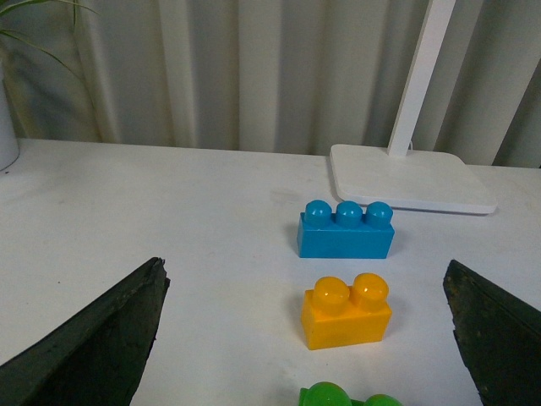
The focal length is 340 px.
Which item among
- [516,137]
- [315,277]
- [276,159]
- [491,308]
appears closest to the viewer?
[491,308]

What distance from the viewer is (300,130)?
663mm

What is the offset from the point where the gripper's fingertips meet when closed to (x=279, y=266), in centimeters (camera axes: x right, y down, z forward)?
(-0.1, 4.4, 25.4)

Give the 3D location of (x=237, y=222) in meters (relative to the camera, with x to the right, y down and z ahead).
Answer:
(-0.040, 0.018, 0.416)

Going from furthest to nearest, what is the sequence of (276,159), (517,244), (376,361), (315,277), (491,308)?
(276,159)
(517,244)
(315,277)
(376,361)
(491,308)

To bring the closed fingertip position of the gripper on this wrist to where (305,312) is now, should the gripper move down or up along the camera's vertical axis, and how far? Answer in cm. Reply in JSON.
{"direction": "down", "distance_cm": 6.8}

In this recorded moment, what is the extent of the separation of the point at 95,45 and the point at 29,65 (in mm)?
146

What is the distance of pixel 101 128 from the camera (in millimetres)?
647

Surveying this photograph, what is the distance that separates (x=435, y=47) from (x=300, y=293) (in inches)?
15.45

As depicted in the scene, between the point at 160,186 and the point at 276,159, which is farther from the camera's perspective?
the point at 276,159

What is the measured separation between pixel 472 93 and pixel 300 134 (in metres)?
0.314

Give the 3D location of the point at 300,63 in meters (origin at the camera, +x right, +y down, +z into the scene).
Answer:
(0.053, -0.251, 0.587)

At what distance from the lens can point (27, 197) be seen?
440 millimetres

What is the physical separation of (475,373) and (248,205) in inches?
14.77

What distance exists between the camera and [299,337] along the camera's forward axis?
0.933ft

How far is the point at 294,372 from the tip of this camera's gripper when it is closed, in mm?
191

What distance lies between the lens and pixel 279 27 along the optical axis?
0.527 m

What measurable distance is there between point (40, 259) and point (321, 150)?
0.499 m

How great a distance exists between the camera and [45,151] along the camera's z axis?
54.9cm

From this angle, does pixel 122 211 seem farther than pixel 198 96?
No

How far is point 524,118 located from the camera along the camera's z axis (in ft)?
2.027

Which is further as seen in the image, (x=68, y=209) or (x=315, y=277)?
(x=68, y=209)

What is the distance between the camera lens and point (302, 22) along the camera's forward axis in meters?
0.549

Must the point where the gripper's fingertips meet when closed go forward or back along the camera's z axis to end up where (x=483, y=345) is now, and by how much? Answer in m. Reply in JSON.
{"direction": "back", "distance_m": 0.018}

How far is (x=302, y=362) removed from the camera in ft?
0.871

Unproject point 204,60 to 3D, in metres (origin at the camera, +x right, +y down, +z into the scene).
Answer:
(-0.111, -0.251, 0.573)

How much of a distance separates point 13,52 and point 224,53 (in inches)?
13.96
